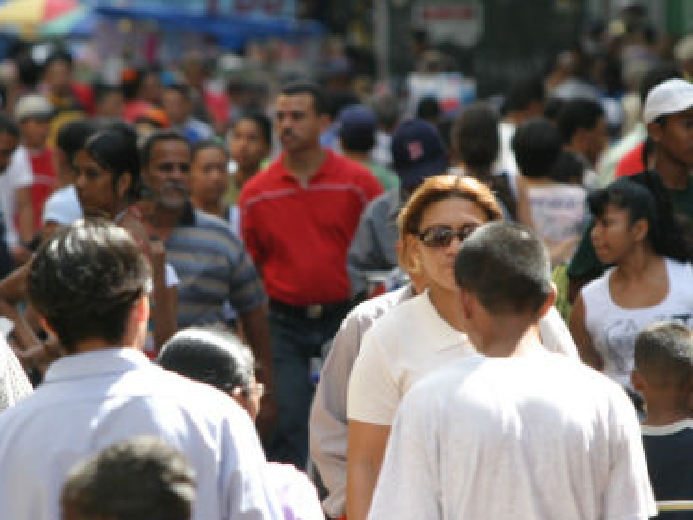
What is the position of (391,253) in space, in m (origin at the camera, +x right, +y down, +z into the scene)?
(0.20, -0.03, 16.49)

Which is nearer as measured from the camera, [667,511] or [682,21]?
[667,511]

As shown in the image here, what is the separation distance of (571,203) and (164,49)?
1517 inches

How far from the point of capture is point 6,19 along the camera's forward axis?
4836cm

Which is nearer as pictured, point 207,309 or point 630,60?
point 207,309

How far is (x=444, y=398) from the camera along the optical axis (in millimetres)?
8016

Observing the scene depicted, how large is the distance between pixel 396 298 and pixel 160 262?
9.94 feet

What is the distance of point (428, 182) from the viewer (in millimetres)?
10568

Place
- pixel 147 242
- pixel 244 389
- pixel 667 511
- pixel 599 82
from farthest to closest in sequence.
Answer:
pixel 599 82
pixel 147 242
pixel 667 511
pixel 244 389

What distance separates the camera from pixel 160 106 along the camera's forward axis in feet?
112

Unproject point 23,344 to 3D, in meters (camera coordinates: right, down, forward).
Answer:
(-1.29, 0.34, 14.49)

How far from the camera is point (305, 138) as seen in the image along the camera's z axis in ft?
62.0

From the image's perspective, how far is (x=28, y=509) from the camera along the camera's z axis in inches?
274

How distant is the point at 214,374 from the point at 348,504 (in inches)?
64.6

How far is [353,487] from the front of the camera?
33.6 ft

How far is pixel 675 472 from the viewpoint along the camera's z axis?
1136cm

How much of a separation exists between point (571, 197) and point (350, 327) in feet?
22.7

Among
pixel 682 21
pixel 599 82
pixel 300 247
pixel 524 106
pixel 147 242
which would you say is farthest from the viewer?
pixel 682 21

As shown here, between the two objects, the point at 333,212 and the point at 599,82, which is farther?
the point at 599,82

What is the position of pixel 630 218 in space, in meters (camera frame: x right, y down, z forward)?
(1.06, -0.16, 13.54)

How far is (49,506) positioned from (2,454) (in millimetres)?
143

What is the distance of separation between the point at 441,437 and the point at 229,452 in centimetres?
95

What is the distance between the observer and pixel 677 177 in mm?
15346
